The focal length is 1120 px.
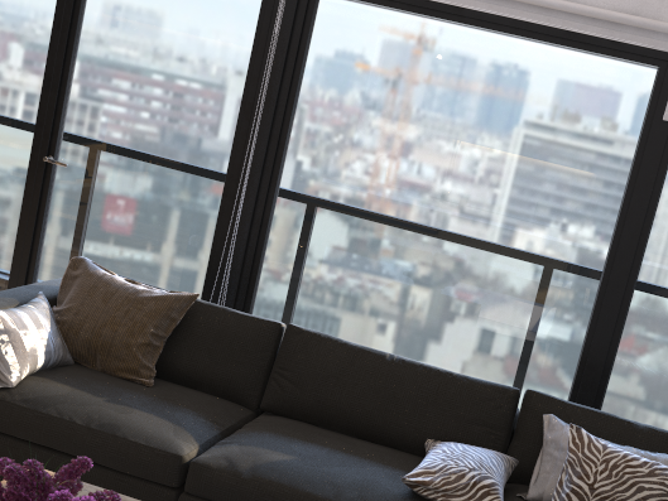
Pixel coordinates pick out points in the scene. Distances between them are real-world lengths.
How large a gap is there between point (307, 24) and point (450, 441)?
1.87 meters

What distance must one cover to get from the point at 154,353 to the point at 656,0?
7.79 ft

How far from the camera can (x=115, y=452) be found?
12.3 ft

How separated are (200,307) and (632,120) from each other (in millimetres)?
1886

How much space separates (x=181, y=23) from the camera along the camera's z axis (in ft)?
16.3

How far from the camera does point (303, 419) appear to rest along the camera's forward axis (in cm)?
430

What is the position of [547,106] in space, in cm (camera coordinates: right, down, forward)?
(87, -59, 456)

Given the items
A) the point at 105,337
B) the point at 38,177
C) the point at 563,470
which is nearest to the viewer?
the point at 563,470

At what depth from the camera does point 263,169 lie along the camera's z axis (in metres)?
4.89

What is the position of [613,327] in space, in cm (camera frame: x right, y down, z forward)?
(114, 32, 453)

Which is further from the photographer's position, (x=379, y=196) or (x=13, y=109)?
(x=13, y=109)

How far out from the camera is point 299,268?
4919mm

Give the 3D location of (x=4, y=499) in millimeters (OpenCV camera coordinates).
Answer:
(-766, 580, 2620)

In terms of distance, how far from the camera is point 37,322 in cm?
413

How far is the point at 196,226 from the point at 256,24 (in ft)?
3.03

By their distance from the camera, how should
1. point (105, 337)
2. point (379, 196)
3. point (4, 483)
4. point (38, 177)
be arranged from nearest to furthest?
point (4, 483), point (105, 337), point (379, 196), point (38, 177)

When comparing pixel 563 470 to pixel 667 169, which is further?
pixel 667 169

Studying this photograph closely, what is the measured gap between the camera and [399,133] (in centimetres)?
474

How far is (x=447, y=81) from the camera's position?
467cm

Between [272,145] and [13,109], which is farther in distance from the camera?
[13,109]

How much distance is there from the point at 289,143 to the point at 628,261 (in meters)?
1.52

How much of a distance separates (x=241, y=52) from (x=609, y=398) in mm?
2153

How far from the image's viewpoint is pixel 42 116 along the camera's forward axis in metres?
5.16
